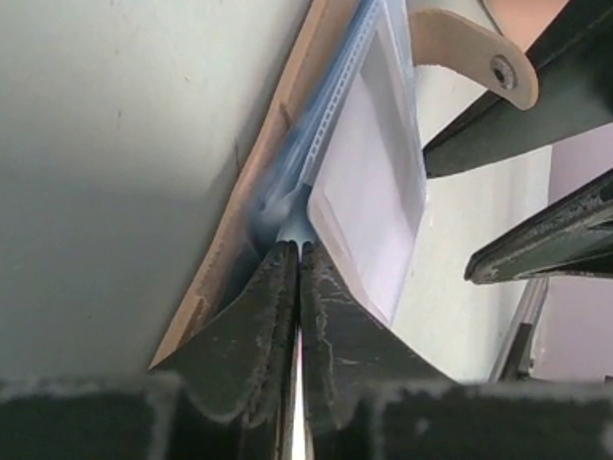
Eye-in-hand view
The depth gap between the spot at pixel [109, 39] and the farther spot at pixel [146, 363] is 2.1cm.
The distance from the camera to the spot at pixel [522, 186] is 53.6cm.
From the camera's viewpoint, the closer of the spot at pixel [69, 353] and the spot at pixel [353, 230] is the spot at pixel [69, 353].
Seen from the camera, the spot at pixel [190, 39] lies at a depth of 11.4cm.
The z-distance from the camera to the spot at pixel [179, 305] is 12.3cm.
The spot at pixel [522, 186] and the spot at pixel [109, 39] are 48.2cm apart.
